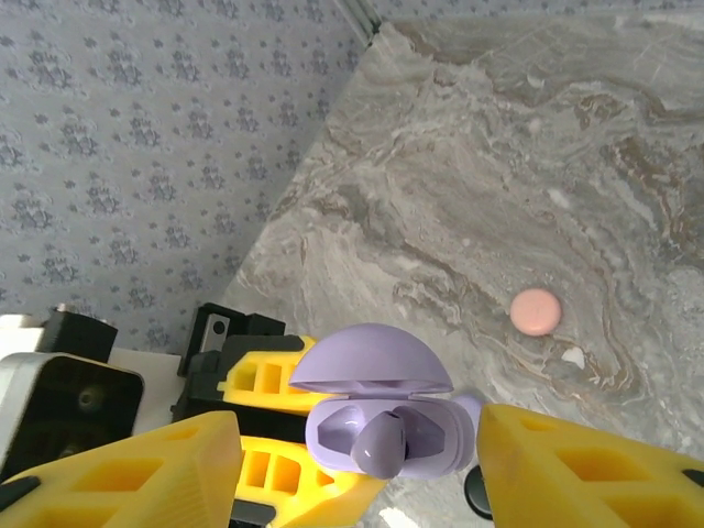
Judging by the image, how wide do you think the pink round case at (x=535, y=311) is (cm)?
5.0 cm
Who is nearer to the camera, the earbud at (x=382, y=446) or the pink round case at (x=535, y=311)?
the earbud
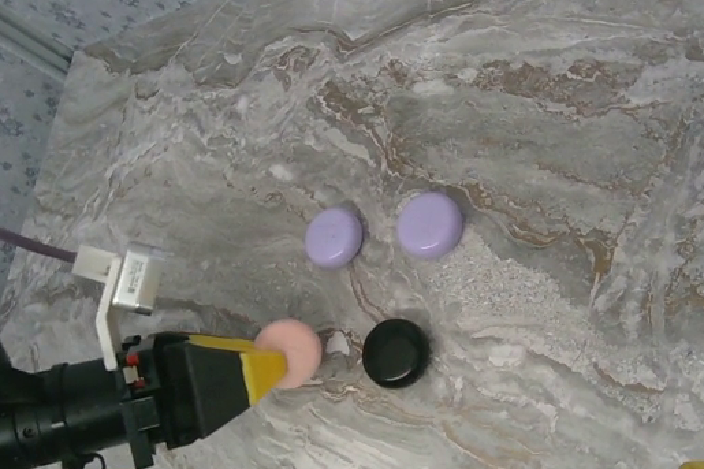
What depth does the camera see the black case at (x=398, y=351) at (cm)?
36.2 cm
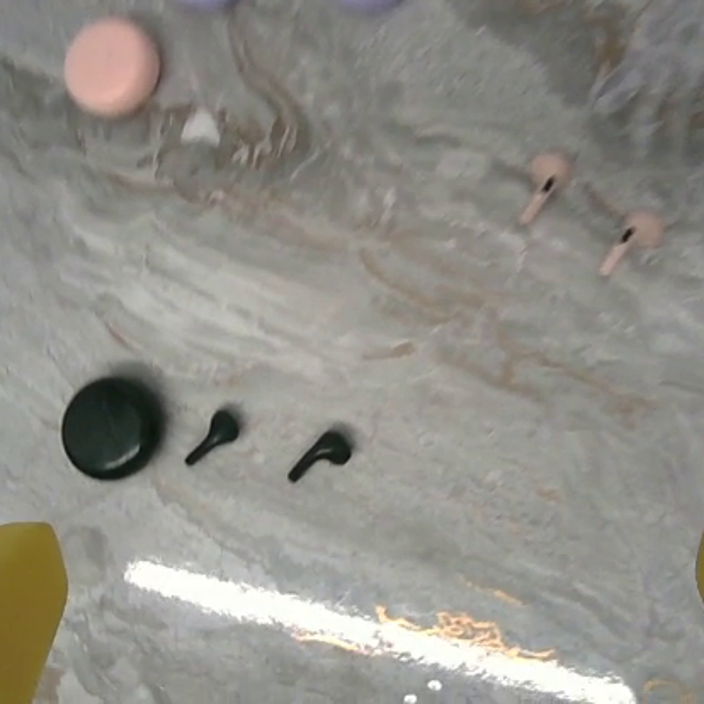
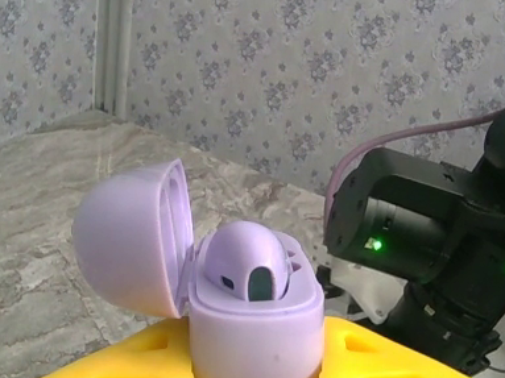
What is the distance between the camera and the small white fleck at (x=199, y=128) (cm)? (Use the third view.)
33.5 cm
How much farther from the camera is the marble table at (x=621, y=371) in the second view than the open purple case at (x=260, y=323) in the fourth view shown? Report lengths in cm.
24.5 cm
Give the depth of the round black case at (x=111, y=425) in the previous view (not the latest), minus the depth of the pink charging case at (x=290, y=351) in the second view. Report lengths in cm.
-7.0 cm
